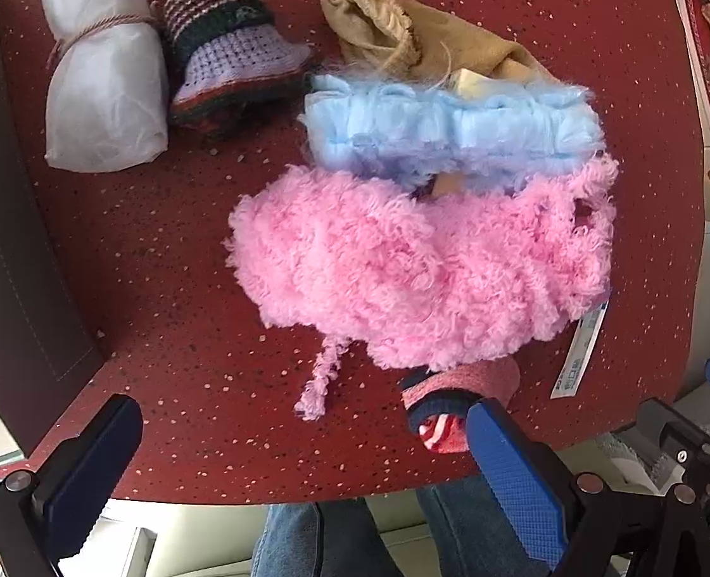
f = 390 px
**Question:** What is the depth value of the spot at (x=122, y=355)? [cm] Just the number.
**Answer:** 17.7

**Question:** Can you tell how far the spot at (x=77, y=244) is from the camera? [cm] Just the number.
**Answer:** 16.0

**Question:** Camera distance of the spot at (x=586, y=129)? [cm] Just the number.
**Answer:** 12.0

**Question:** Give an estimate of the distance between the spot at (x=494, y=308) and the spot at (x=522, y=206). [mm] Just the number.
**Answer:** 43

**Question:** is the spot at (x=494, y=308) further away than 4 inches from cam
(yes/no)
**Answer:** Yes.

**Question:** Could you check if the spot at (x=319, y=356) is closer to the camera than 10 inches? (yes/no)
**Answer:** Yes.

